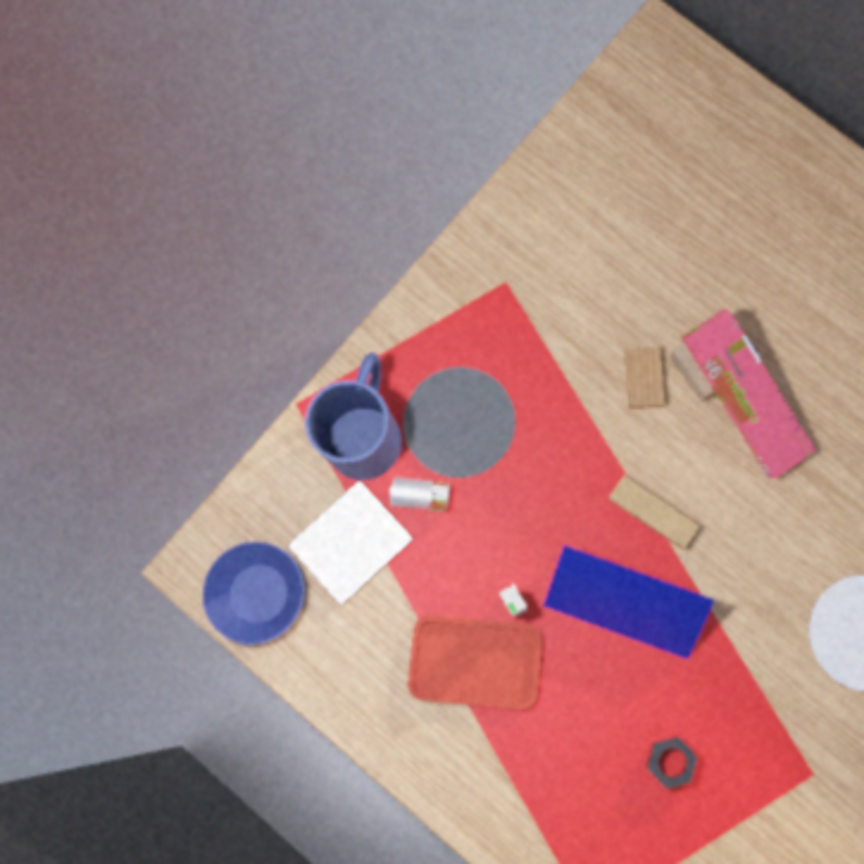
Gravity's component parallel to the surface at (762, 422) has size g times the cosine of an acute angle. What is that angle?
71°.

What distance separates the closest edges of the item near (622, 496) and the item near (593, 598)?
37 millimeters.

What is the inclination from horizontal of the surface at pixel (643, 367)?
0°.

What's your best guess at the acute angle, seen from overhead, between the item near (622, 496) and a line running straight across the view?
35°.

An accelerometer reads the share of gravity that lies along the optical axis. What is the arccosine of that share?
11°.

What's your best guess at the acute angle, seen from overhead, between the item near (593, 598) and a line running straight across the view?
21°.

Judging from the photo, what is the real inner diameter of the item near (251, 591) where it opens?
85 millimeters.

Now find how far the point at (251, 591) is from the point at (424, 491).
178 millimeters.

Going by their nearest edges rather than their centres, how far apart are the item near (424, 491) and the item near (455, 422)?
9 millimeters.

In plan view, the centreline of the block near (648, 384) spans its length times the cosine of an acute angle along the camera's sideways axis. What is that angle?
87°.

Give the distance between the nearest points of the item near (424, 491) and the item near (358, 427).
10 millimeters.

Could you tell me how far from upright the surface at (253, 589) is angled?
90°.

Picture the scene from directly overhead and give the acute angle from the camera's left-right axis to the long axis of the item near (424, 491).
8°.

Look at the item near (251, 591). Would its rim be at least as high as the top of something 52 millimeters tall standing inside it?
Nope.

